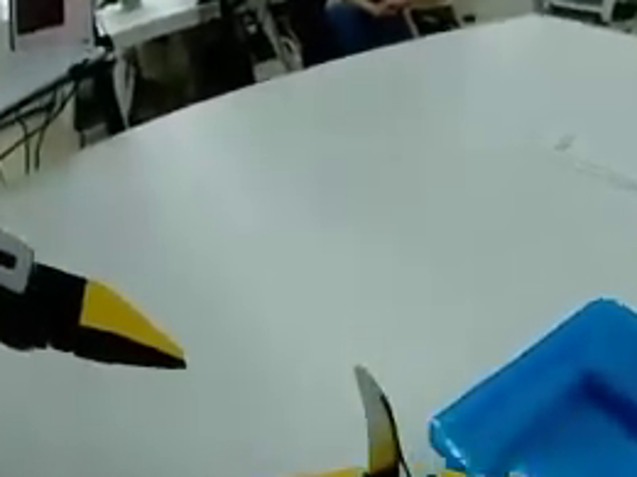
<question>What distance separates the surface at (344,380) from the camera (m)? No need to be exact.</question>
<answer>About 0.30 m.</answer>
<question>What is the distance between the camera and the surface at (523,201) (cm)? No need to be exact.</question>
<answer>About 41 cm.</answer>
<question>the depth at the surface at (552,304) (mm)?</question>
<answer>About 311 mm.</answer>
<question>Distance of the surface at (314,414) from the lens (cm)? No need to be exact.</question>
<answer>About 28 cm.</answer>
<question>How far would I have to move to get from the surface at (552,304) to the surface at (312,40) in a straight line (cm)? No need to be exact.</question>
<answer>About 211 cm.</answer>
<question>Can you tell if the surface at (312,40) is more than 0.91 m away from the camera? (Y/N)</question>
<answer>Y.</answer>
